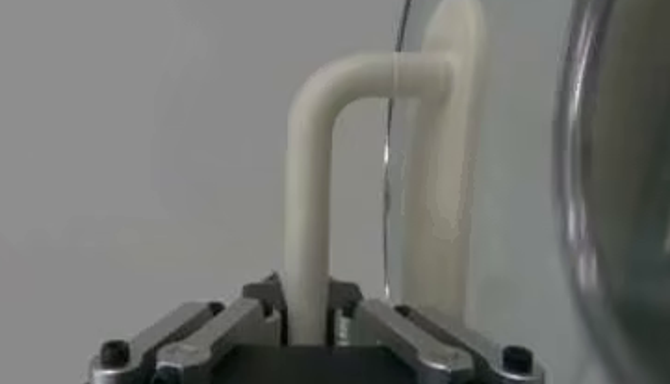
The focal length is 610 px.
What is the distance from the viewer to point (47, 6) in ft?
1.583

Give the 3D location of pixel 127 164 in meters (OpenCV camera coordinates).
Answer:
(-0.185, -0.024, 0.526)

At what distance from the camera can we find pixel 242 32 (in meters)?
0.501

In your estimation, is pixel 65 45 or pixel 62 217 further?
pixel 62 217

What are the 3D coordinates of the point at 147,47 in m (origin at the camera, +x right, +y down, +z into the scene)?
(-0.160, -0.123, 0.499)

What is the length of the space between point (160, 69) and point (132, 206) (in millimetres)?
127

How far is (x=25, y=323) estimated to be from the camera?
561mm

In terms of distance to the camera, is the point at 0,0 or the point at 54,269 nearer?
the point at 0,0

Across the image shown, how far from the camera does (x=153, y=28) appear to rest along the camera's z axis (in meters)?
0.495

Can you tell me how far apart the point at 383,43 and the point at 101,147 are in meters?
0.261

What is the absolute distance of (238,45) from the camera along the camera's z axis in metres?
0.505

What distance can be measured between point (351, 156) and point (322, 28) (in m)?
0.116

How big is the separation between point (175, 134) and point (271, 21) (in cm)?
12.9

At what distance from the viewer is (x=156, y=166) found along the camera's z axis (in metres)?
0.529

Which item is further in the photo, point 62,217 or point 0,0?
point 62,217

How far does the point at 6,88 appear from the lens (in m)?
0.498

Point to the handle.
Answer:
(322, 177)

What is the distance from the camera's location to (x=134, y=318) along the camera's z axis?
56.5 centimetres
